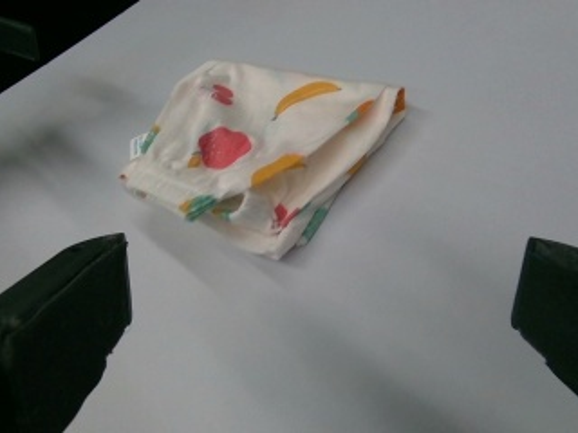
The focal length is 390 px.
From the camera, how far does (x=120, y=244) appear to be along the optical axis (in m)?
0.083

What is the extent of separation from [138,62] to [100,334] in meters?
0.410

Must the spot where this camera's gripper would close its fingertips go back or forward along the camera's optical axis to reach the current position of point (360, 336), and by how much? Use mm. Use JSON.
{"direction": "forward", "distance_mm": 51}

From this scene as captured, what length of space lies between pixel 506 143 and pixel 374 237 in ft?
0.287

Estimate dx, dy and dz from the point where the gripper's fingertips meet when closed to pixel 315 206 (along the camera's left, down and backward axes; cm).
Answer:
(-0.7, -1.2, -9.3)

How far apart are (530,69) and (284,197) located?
0.552 ft

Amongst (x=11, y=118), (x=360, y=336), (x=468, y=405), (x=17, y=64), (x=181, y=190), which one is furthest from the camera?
(x=17, y=64)

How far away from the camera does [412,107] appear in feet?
0.801

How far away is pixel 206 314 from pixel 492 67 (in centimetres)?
22.6

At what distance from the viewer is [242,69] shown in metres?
0.297

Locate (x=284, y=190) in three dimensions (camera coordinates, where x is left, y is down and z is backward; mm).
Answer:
(3, -14, -205)

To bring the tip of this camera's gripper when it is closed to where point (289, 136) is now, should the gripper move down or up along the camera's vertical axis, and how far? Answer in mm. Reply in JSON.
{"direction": "up", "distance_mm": 56}

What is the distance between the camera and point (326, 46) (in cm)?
32.2

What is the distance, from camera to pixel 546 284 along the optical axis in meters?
0.073

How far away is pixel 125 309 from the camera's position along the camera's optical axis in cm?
8.4

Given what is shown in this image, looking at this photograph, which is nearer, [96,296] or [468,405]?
[96,296]

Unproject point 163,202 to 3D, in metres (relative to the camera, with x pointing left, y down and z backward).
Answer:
(0.070, -0.008, -0.217)

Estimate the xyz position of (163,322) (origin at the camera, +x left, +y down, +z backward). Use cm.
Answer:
(6.3, 5.3, -19.5)

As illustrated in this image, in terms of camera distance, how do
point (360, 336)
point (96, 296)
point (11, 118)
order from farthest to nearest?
1. point (11, 118)
2. point (360, 336)
3. point (96, 296)

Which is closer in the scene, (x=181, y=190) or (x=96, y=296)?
(x=96, y=296)

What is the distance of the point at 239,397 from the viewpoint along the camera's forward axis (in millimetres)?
162

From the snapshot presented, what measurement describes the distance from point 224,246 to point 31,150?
0.875 feet

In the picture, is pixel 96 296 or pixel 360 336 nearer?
pixel 96 296

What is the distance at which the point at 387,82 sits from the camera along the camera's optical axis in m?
0.269

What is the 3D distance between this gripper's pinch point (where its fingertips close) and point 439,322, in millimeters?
79

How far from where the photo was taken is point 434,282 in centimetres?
16.9

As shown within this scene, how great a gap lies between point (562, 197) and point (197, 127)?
0.197 metres
